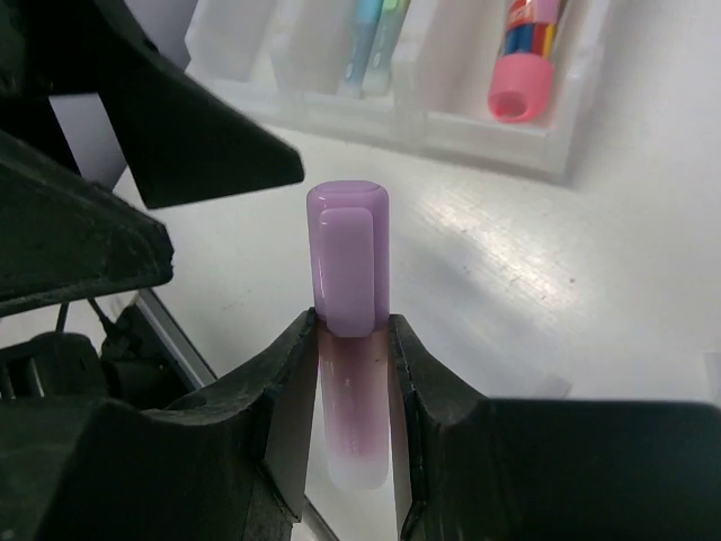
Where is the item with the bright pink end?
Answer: It is in a compartment of the translucent tray.
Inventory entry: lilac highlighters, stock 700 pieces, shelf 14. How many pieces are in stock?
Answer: There are 700 pieces in stock.
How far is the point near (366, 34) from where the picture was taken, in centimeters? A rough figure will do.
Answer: 40 cm.
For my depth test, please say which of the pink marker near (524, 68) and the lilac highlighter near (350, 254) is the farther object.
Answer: The pink marker.
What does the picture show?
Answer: A black gripper is at a purple capped pen above a pale surface, with a translucent divided tray of other pens behind it.
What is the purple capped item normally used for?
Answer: It looks like a highlighter or marker, used for marking text or drawing.
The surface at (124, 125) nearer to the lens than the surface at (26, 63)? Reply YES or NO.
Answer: NO.
